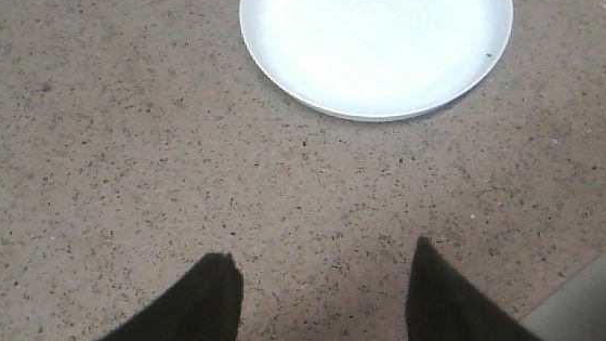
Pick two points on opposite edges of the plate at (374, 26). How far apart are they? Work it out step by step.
True size ≈ 17.8 cm
Opposite edges: (241, 27), (510, 27)
Size in pixels = 510 - 241 = 269 px
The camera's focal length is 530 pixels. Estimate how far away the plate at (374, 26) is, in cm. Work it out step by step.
Depth = focal length * true size / size in pixels = 530 * 17.8 / 269 = 35.1 cm
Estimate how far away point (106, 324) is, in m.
0.291
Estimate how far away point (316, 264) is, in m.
0.301
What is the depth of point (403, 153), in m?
0.330
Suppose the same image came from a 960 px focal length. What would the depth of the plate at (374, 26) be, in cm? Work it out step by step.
Depth = focal length * true size / size in pixels = 960 * 17.8 / 269 = 63.5 cm
